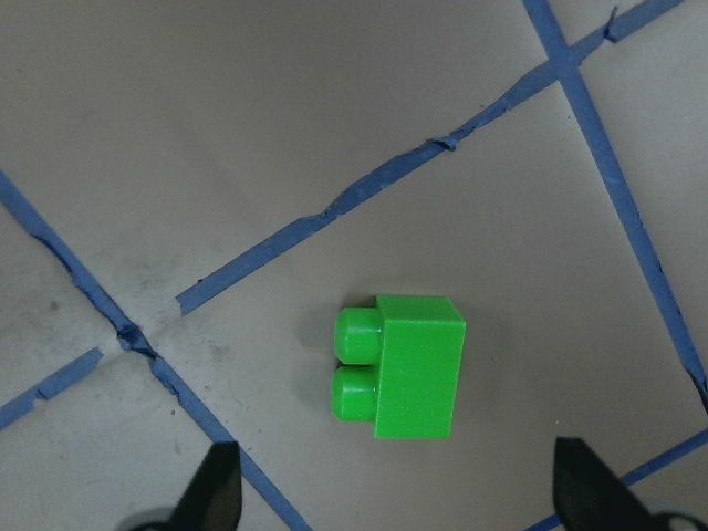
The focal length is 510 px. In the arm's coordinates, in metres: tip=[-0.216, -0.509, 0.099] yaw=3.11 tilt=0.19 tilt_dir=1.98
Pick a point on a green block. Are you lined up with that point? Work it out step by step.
Green block: at (399, 347)
Going straight down, the gripper lands at: (369, 349)
Offset right in the picture ≈ 0.014 m
Offset up in the picture ≈ 0.002 m
Picture right, in the arm's axes = (cos(yaw), sin(yaw)) = (cos(3.11), sin(3.11)) = (-1.000, 0.032)
Picture up, in the arm's axes = (-sin(yaw), cos(yaw)) = (-0.032, -1.000)
Move = offset right × picture right + offset up × picture up = 0.014 × (-1.000, 0.032) + 0.002 × (-0.032, -1.000) = (-0.014, -0.002) m
Target = tip + move = (-0.216, -0.509) + (-0.014, -0.002) = (-0.230, -0.511) m
Distance to move = √((-0.014)² + (-0.002)²) = 0.014 m
Lined up (within 0.02 m)? 0.014 < 0.02, so yes
